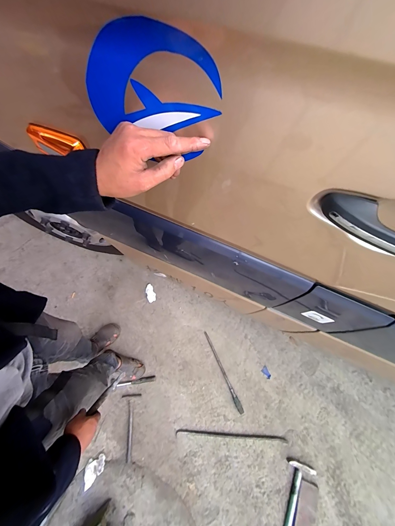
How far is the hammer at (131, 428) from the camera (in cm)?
115.6
